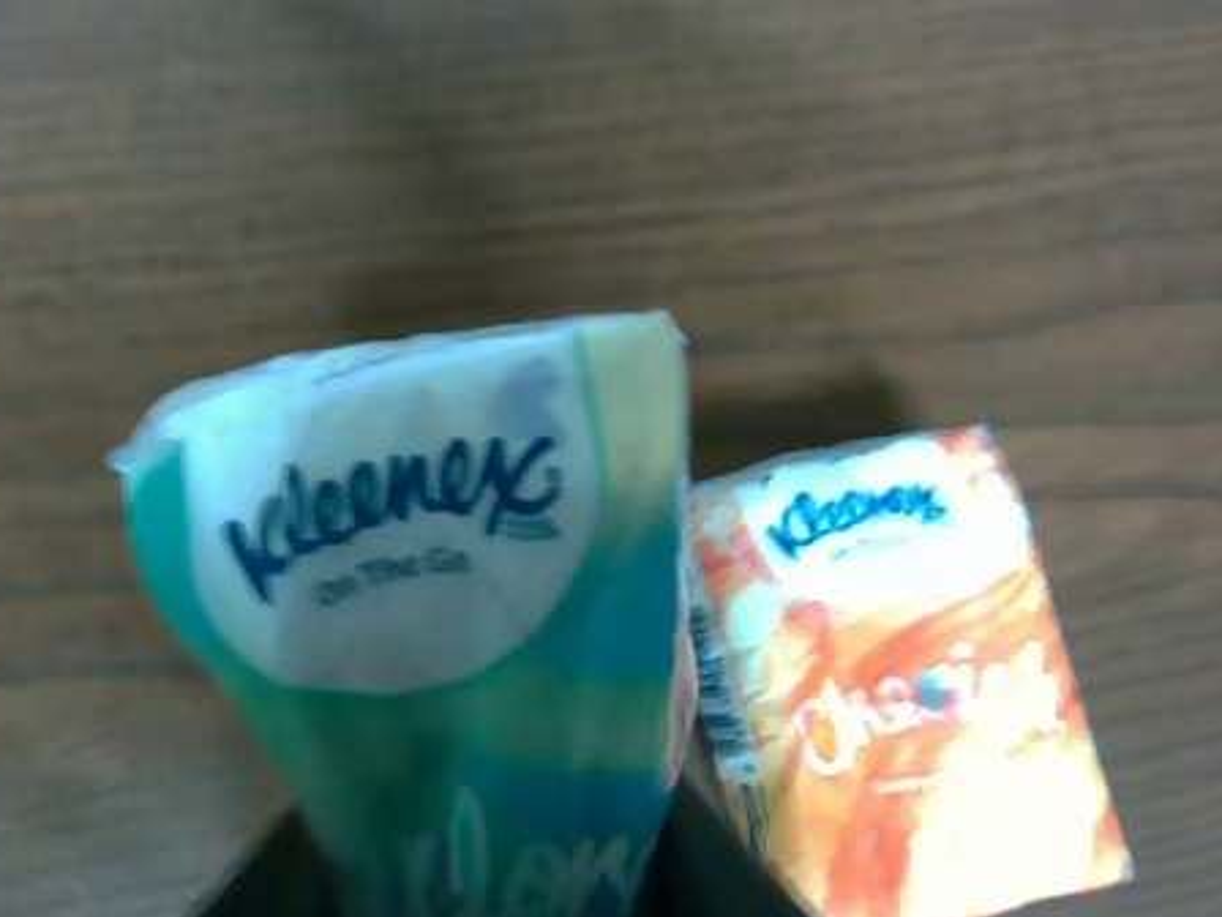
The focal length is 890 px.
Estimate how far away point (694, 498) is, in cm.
14.2
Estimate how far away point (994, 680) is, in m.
0.132
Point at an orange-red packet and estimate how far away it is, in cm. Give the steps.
Location: (896, 713)
Edge pixels: (711, 742), (1058, 637)
Span in the image = √((1058 − 711)² + (742 − 637)²) = 363 px
True span ≈ 5.5 cm
Distance from the camera = focal length × true span / span in the image = 890 × 5.5 / 363 = 13.5 cm
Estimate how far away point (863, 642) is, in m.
0.133
